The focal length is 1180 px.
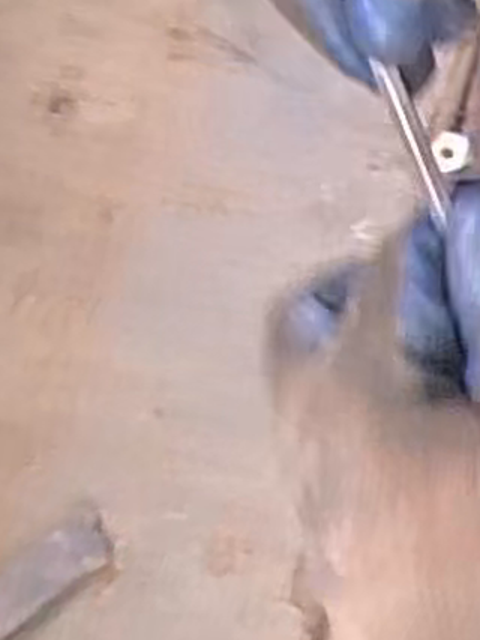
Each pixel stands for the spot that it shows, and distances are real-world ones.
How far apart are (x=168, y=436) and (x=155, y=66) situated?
0.192m

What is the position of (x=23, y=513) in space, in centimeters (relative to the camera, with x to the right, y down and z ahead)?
(-9.6, 8.5, 55.9)

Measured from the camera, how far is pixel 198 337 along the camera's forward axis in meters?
0.566

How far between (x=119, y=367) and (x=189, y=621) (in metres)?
0.118

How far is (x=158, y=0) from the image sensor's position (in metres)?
0.619

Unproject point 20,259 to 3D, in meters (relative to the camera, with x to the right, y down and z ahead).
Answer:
(-0.108, -0.031, 0.597)

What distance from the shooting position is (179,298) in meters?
0.573

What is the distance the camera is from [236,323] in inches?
22.24

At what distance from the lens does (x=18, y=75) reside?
0.624 meters

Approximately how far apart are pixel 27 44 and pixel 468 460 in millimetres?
449

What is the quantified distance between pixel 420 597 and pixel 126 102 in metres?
0.412

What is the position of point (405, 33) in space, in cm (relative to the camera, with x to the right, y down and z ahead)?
(3.7, -6.4, 25.7)

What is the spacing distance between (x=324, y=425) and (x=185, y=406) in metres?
0.294

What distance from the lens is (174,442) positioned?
0.556m

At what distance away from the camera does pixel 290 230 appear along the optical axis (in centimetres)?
57.0

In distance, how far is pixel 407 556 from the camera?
0.814 feet

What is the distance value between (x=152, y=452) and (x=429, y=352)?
304mm

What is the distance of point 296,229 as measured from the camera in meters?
0.570
